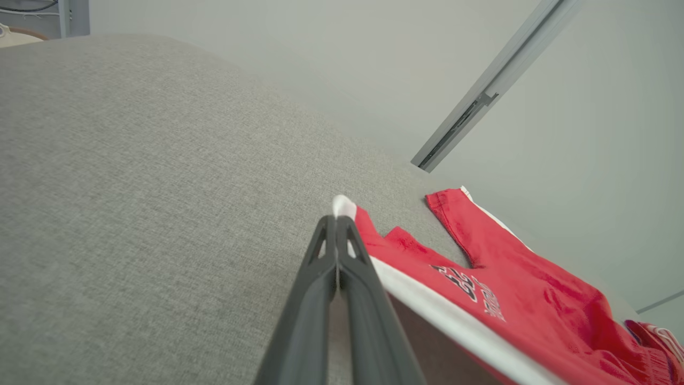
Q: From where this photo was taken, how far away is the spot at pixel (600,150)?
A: ~25.6 inches.
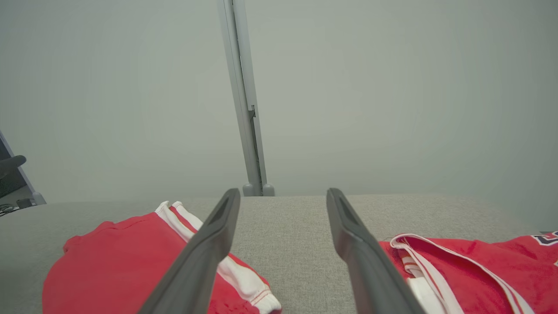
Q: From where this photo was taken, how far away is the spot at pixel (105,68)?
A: ~26.1 inches.
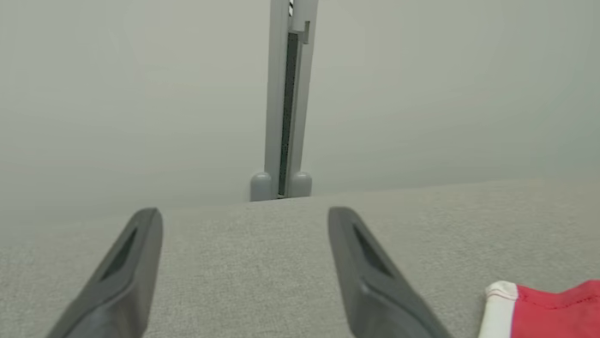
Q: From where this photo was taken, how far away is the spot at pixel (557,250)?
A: ~15.5 inches.
